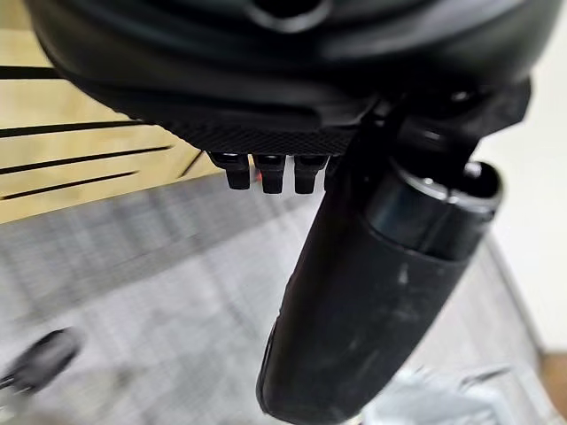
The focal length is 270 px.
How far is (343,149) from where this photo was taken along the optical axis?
2.98 inches

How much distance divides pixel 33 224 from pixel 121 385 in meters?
0.38

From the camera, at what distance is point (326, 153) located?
0.08m

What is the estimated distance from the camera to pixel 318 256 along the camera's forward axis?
6.5 centimetres

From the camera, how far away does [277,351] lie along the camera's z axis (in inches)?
3.18

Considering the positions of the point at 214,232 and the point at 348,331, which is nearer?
the point at 348,331

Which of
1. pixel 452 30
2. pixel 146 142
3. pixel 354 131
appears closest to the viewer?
pixel 452 30

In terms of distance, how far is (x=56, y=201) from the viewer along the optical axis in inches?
18.58

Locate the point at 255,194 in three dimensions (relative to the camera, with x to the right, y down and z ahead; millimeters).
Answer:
(-142, -98, 916)

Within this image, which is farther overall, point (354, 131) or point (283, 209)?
point (283, 209)

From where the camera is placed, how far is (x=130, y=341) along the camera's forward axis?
586mm

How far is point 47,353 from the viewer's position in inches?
19.72

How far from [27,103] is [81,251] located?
1.468 ft

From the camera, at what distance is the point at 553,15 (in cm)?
4.0

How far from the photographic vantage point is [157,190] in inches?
28.17

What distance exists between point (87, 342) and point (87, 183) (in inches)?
12.80

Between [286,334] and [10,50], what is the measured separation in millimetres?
273

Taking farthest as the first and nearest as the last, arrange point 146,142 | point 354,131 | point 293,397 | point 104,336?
point 104,336
point 146,142
point 293,397
point 354,131

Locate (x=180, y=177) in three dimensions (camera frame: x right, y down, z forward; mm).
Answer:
(-295, -114, 676)

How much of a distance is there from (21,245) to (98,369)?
11.41 inches

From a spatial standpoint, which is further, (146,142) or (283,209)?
(283,209)

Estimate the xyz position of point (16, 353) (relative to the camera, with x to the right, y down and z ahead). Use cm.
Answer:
(-50.9, 23.7, 47.4)
